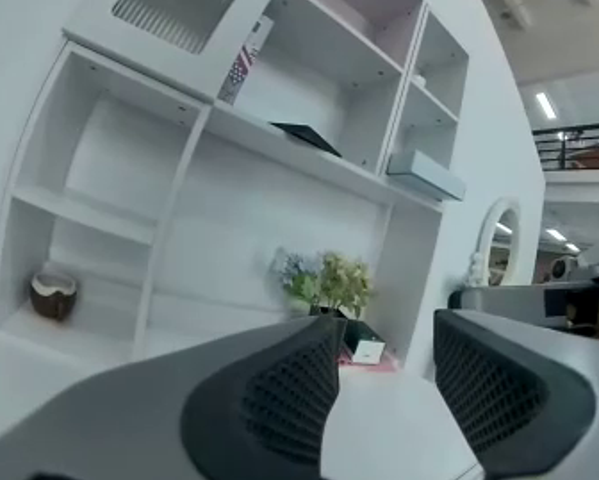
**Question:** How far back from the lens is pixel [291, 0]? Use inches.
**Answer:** 19

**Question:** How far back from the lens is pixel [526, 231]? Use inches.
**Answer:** 66

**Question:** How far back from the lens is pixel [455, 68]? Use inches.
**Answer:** 31

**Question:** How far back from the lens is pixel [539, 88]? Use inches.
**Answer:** 145

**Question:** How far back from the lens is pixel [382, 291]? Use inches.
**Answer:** 37

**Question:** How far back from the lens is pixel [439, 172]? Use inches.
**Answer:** 24

